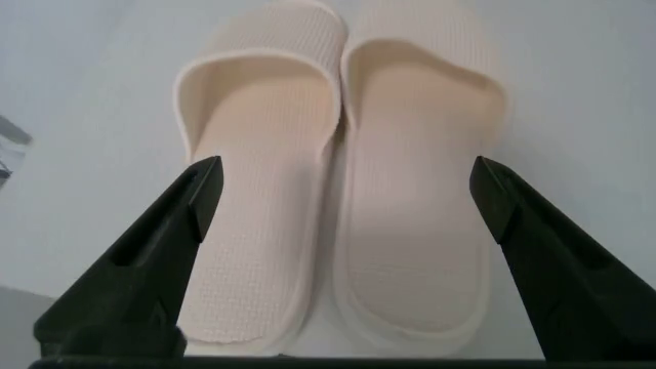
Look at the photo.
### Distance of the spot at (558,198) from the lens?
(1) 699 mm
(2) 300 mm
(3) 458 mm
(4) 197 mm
4

